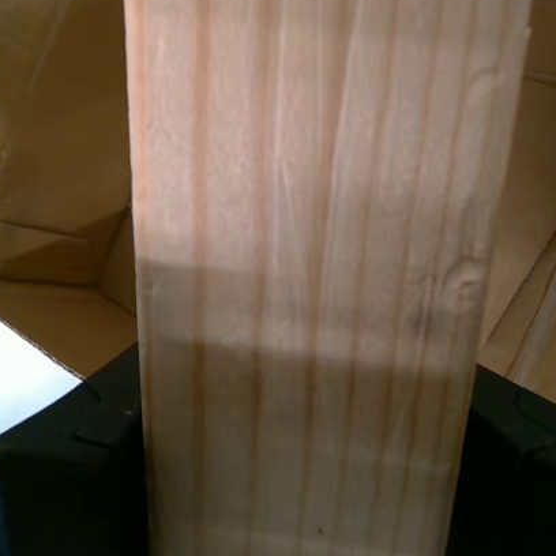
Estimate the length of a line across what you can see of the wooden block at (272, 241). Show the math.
Physical size ≈ 4.1 cm
Edges: (135, 241), (488, 241)
Size in pixels = 488 - 135 = 353 px
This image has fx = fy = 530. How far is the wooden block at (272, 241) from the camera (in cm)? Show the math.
Distance from the camera = focal length · physical size / size in pixels = 530 · 4.1 / 353 = 6.2 cm
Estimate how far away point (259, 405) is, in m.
0.067
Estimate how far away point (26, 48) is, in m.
0.238
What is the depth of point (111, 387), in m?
0.074
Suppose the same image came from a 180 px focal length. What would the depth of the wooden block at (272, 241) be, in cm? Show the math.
Distance from the camera = focal length · physical size / size in pixels = 180 · 4.1 / 353 = 2.1 cm
